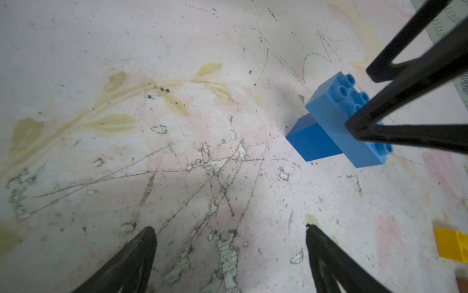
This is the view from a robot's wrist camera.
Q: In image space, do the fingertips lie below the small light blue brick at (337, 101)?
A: yes
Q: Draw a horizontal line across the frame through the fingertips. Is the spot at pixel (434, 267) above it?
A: no
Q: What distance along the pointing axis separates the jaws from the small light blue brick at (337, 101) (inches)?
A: 2.0 inches
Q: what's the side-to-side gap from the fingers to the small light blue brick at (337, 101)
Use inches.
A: right: 2.9 inches
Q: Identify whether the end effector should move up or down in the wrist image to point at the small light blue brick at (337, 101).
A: up
